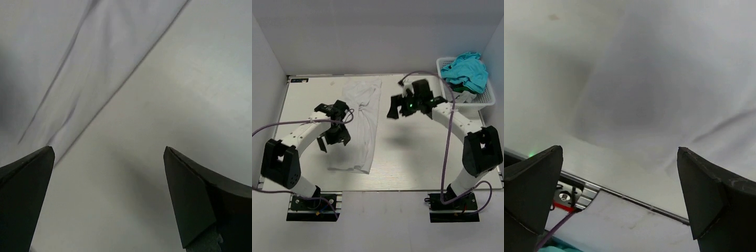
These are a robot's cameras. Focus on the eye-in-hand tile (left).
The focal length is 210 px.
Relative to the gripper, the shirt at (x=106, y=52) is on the left.
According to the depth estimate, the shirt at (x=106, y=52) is three hundred four millimetres from the camera.
